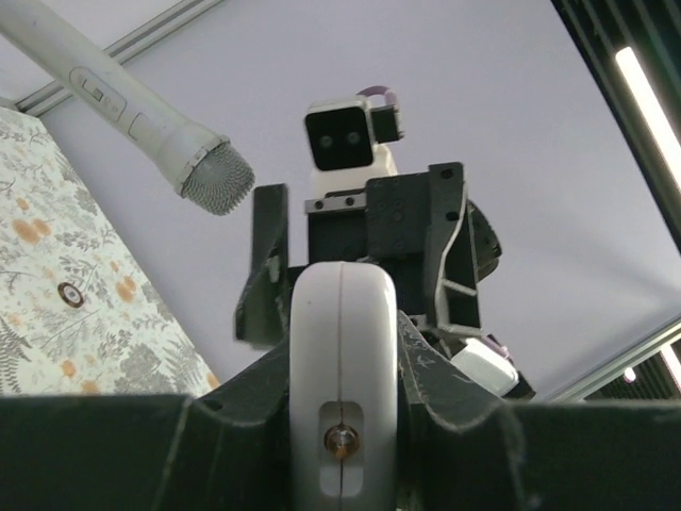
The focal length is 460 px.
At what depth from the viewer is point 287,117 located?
0.882m

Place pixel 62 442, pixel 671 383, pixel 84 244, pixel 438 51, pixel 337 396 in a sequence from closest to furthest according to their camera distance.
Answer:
1. pixel 62 442
2. pixel 337 396
3. pixel 84 244
4. pixel 438 51
5. pixel 671 383

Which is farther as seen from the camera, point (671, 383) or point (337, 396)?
point (671, 383)

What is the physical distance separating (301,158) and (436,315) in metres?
0.743

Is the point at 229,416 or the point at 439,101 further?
the point at 439,101

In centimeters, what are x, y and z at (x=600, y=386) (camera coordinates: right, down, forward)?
(54.4, 27.5, 92.1)

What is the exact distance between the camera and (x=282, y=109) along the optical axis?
2.889ft

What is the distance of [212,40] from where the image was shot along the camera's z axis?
2.851 ft

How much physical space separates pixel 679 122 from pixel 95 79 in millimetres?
2726

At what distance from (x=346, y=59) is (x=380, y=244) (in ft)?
2.309

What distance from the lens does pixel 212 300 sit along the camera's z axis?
0.916m

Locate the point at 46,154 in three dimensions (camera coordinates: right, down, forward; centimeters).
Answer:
(-50.4, -17.3, 80.7)

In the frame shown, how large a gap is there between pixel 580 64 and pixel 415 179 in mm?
792

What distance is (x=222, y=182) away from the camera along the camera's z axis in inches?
11.38

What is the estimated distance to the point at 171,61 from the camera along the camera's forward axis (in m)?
0.873

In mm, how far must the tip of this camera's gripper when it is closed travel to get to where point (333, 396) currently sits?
81

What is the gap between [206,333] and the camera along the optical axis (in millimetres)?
921

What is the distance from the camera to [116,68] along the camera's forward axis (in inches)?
11.58

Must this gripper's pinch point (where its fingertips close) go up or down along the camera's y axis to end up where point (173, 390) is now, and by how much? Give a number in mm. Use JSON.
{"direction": "down", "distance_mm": 195}

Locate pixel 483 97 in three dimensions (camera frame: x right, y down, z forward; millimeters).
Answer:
(277, -305, 871)

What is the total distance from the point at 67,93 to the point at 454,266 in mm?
885

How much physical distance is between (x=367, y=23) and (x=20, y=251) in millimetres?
682

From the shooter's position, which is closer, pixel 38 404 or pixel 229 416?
pixel 38 404

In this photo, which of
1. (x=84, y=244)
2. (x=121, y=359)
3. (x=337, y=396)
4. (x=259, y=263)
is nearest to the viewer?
(x=337, y=396)

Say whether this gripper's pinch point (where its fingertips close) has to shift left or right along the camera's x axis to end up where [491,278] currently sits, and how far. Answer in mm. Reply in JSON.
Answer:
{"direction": "right", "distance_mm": 297}

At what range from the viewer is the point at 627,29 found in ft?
7.218

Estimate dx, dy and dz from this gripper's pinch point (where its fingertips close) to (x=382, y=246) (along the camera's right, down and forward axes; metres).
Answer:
(0.019, -0.026, 0.118)
